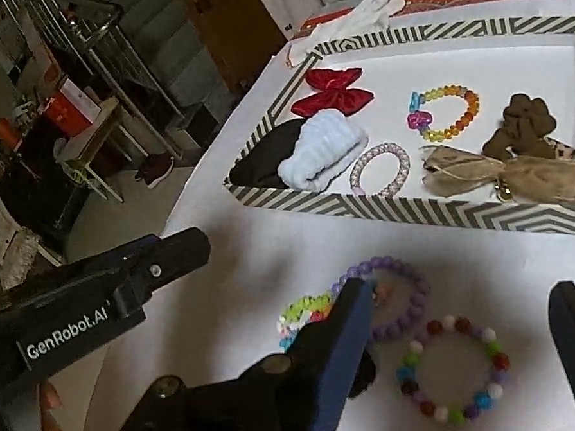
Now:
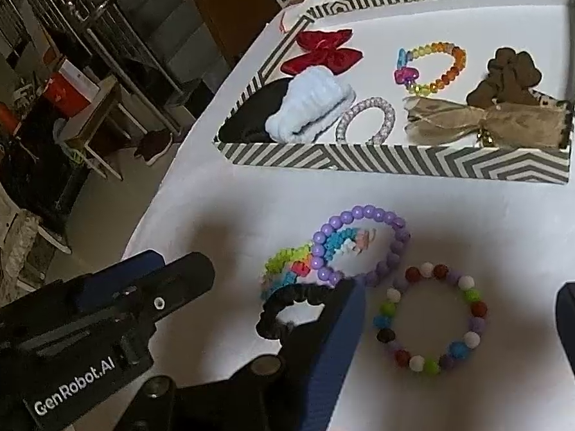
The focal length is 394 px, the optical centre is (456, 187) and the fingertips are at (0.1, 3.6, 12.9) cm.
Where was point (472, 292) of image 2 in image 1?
[494, 345]
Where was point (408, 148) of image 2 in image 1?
[428, 201]
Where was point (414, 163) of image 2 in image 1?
[433, 215]
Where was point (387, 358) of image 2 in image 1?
[411, 407]
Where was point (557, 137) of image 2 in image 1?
out of view
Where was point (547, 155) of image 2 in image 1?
[566, 210]
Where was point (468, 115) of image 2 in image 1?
[486, 167]
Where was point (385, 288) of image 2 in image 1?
[407, 340]
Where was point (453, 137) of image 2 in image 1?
[470, 187]
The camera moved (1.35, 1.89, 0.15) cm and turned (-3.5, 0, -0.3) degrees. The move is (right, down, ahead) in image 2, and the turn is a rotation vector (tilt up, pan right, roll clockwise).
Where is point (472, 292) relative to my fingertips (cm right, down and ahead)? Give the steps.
Match in image 1: (494, 345)
Lens distortion: too large to triangulate
Estimated depth ≈ 22.4 cm
Right of the camera = (x - centre x) · depth / focal length = (472 - 456) · 22.4 / 394 = 0.9 cm
Down from the camera = (y - centre y) · depth / focal length = (292 - 187) · 22.4 / 394 = 6.0 cm
From the fingertips = (right, down, depth) - fingertips = (0.9, 6.0, 22.4) - (0.1, 3.6, 12.9) = (0.8, 2.4, 9.5) cm
If I closed now, would that point be between the fingertips? no
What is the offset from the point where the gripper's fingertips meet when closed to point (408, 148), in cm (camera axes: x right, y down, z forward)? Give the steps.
Match in image 1: (428, 201)
Lens distortion: small
Corrected for the turn = (428, 201) rotated by (3.5, 0, 0.3) degrees = (428, 177)
Disparity in y = 177 - 148 = 29 px
Pixels from centre = 177 - 187 = -10 px
Depth = (focal length · move down - pixels from centre · move ahead) / disparity = (394 · 1.89 - (-10) · 0.15) / 29 = (744.66 - (-1.5)) / 29 = 746.16 / 29 = 25.7 cm
Right of the camera = (x - centre x) · depth / focal length = (408 - 456) · 25.7 / 394 = -3.1 cm
Down from the camera = (y - centre y) · depth / focal length = (148 - 187) · 25.7 / 394 = -2.5 cm
From the fingertips = (right, down, depth) - fingertips = (-3.1, -2.5, 25.7) - (0.1, 3.6, 12.9) = (-3.2, -6.1, 12.8) cm
If I closed now, would that point be between the fingertips? no
